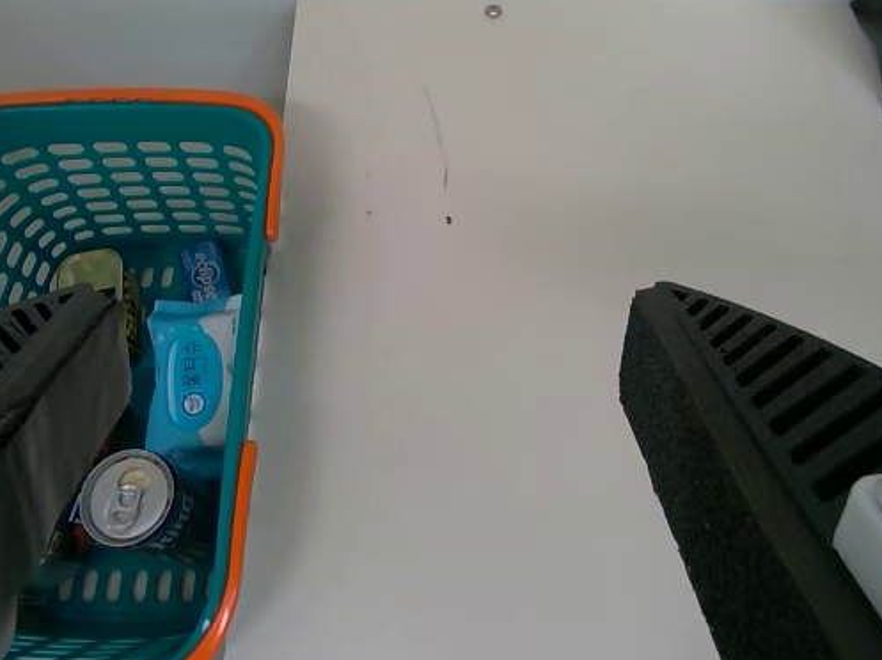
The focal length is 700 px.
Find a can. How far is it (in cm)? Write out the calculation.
Location: (126, 497)
Edges: (141, 547), (159, 457)
Size in pixels = √((159 − 141)² + (547 − 457)²) = 92 px
Actual size ≈ 5.0 cm
Depth = focal length × actual size ÷ size in pixels = 700 × 5.0 ÷ 92 = 38.0 cm
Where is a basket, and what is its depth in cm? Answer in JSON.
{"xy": [249, 343], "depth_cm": 39.6}
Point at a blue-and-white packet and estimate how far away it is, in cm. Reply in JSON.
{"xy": [194, 375], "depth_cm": 53.2}
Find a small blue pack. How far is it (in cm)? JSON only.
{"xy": [204, 270], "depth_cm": 60.8}
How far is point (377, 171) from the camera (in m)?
0.520
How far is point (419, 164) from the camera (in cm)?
52.3
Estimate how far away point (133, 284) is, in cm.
60.3
